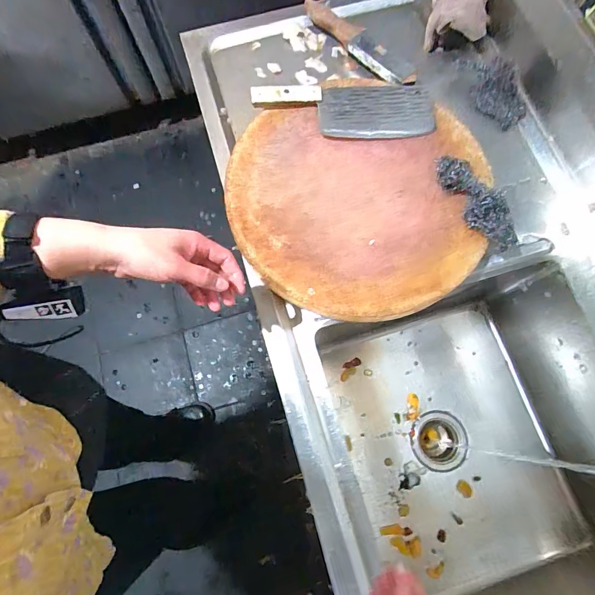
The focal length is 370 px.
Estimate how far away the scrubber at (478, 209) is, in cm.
54.7
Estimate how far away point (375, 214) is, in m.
0.543
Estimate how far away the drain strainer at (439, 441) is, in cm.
77.2
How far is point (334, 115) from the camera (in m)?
0.597
